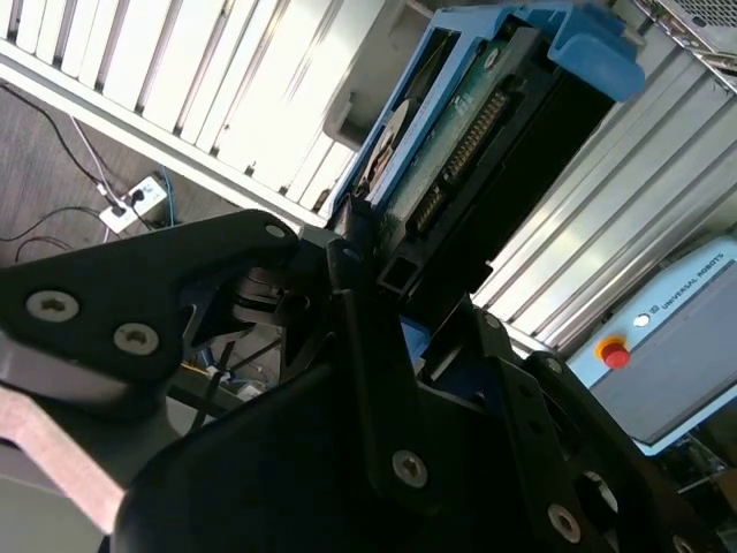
Q1. For this image, is the camera closer to point (489,235) or not, when compared with point (204,172)? Write 1 for yes and 0 for no.
A1. 1

Q2. For this image, is the camera closer to point (289,189) or not, when compared with the disk near (460,139)? Write 1 for yes and 0 for no.
A2. 0

Q3. For this image, is the camera closer to the blue bracket near (593,51) or not, when compared with point (451,158)? Write 1 for yes and 0 for no.
A3. 1

Q4. For this image, is the camera closer to point (599,20) or not, when compared with point (220,380)? Write 1 for yes and 0 for no.
A4. 1

Q5. Say the depth of point (137,331). Answer in m. Answer in a sentence.
A5. Seen from the camera, point (137,331) lies at a depth of 0.070m.

